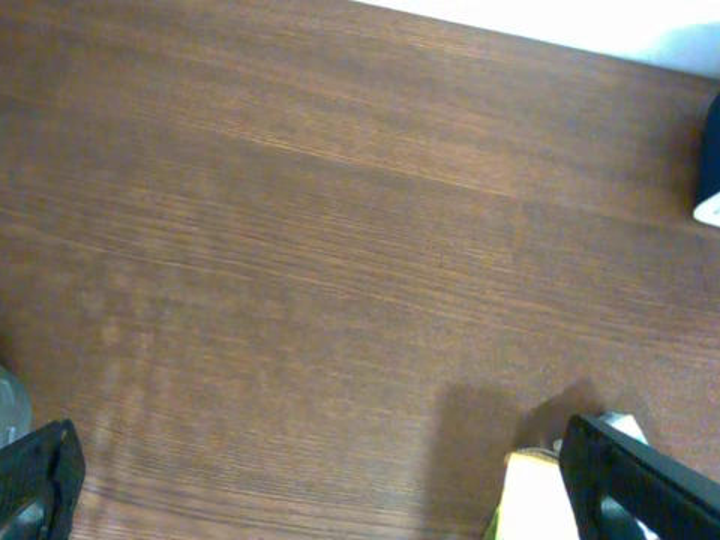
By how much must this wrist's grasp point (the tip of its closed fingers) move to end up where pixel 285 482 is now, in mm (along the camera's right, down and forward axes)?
(-43, 109, 229)

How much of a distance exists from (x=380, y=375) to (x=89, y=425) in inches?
7.91

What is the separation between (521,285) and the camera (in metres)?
0.381

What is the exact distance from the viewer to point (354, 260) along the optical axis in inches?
14.43

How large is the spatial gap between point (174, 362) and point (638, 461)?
307mm

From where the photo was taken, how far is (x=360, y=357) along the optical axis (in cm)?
35.0

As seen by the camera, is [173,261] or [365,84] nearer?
[173,261]

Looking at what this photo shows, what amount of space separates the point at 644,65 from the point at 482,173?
7.53 inches

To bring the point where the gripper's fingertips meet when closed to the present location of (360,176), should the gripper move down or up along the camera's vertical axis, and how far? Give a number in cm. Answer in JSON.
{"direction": "up", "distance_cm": 10.7}

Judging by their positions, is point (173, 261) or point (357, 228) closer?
point (173, 261)

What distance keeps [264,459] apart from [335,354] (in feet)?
0.281

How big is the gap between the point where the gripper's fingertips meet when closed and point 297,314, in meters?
0.259

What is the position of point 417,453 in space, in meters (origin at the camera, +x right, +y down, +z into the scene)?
(0.039, 0.128, 0.341)

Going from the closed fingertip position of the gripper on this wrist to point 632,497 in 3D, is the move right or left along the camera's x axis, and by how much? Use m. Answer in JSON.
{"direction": "right", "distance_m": 0.050}

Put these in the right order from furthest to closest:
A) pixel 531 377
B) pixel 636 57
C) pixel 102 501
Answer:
pixel 636 57
pixel 531 377
pixel 102 501

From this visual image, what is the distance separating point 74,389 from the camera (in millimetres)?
316

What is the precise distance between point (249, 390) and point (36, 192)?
0.215 metres

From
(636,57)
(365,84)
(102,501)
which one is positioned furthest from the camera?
(636,57)

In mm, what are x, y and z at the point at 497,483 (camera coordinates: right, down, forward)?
(95, 149, 345)

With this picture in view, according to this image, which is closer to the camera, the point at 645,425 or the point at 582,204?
the point at 645,425

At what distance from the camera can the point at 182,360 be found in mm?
331

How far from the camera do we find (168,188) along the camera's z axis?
14.08 inches

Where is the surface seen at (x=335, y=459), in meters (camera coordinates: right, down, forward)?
(-0.018, 0.130, 0.332)

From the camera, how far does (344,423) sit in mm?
338

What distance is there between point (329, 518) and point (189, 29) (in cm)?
39.0

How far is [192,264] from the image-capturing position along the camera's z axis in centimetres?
34.7

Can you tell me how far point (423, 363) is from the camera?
1.168ft
